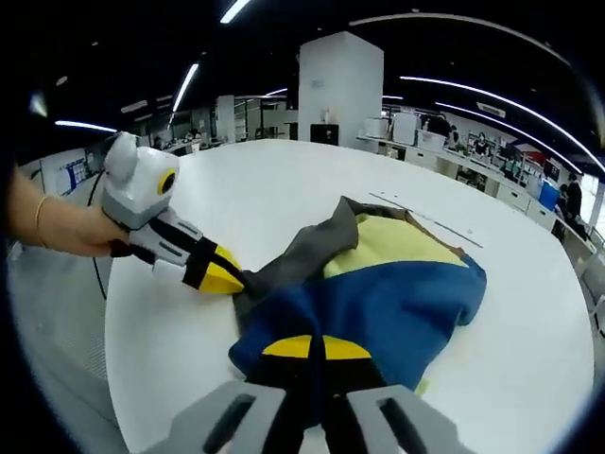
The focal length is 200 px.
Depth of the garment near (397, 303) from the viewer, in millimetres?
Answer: 143 millimetres
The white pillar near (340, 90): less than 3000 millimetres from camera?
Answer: yes
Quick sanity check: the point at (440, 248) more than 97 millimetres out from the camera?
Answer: yes
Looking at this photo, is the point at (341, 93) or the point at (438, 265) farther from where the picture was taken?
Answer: the point at (341, 93)
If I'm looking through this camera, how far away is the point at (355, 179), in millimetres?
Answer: 554 millimetres
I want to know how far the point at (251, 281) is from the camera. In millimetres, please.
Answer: 191 millimetres
